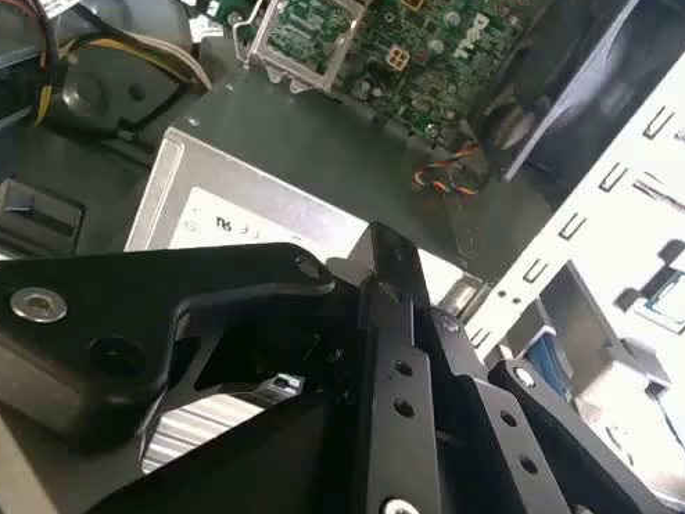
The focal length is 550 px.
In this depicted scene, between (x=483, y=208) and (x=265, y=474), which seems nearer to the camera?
(x=265, y=474)

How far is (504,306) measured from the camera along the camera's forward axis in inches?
8.55

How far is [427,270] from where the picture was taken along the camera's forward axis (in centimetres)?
22.9

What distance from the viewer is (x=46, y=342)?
0.07 m

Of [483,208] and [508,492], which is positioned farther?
[483,208]

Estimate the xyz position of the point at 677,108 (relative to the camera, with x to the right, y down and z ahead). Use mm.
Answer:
(110, -49, 175)

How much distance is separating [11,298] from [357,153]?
0.23m

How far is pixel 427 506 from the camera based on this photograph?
6.4 centimetres

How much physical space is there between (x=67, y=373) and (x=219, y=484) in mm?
22

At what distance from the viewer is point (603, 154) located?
18.4 cm

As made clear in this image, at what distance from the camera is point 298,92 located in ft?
1.01

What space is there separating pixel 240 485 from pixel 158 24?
326 millimetres

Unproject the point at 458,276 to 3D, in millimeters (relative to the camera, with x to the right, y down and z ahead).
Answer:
(49, 8, 228)

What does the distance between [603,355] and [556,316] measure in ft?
0.21

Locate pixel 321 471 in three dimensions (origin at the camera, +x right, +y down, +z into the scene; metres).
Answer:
(-0.003, 0.029, 0.073)

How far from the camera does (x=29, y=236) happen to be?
23.1 centimetres

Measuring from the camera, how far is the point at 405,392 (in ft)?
0.28

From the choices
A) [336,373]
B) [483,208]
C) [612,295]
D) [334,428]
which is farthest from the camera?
[612,295]

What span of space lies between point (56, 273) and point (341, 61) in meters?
0.26

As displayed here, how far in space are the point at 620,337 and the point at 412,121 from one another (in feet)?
0.80

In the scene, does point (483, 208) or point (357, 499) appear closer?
point (357, 499)

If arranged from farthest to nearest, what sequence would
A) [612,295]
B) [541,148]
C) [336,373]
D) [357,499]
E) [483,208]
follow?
1. [612,295]
2. [483,208]
3. [541,148]
4. [336,373]
5. [357,499]

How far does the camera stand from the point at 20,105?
1.000 ft
